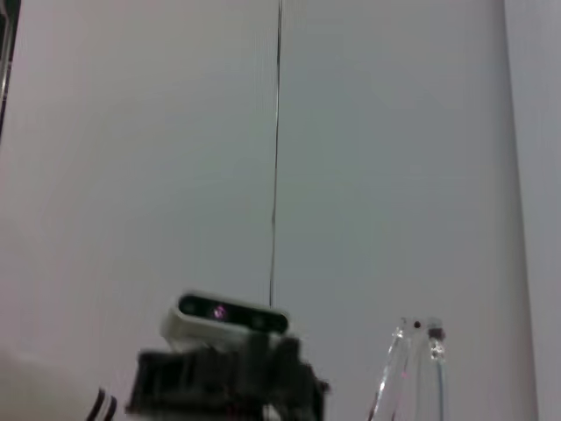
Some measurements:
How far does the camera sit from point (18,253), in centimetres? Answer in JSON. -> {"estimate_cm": 79.6}
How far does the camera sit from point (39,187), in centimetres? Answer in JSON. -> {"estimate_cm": 81.9}
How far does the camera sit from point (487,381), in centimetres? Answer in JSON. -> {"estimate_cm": 79.8}
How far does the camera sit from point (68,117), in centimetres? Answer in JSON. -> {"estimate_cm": 84.4}
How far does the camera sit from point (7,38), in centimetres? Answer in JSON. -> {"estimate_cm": 86.3}
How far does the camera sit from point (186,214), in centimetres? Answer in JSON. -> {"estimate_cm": 82.8}
